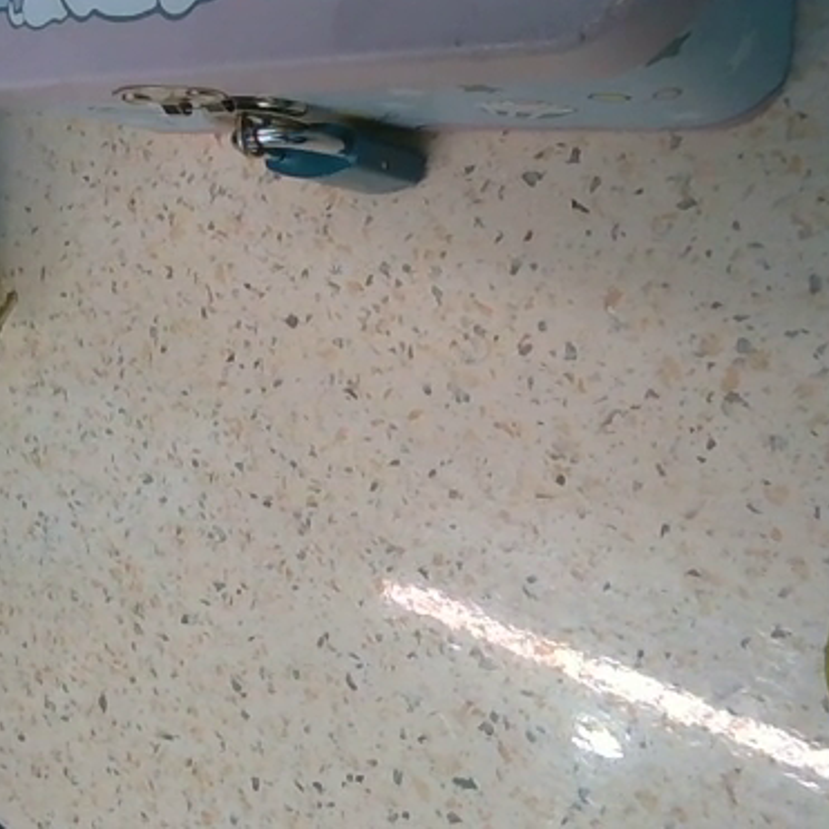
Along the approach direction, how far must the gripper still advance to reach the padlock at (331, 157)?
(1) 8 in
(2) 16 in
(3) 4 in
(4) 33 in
(3) 4 in
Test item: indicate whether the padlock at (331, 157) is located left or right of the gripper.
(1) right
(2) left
(2) left
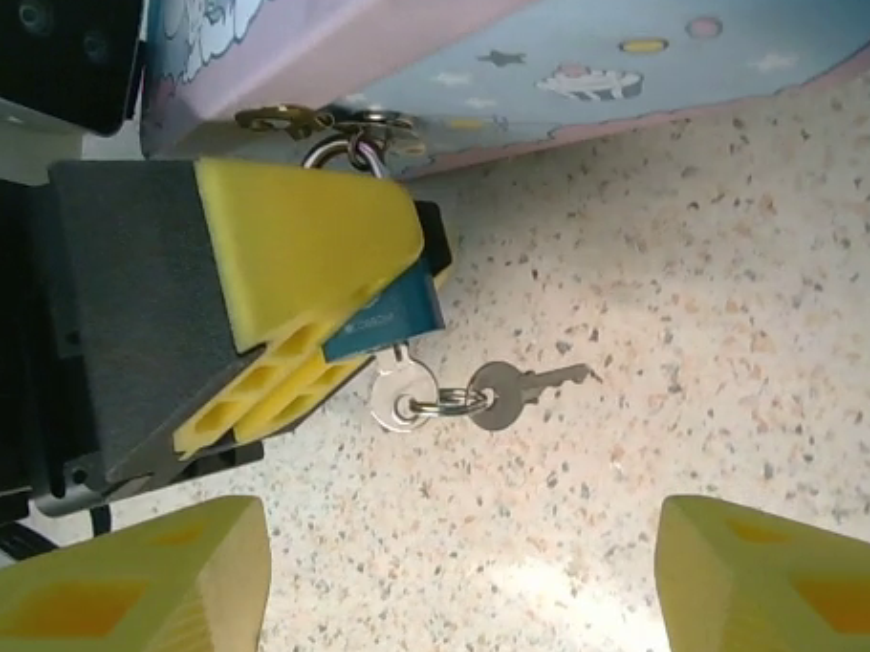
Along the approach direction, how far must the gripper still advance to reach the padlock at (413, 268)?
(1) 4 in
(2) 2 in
(2) 2 in
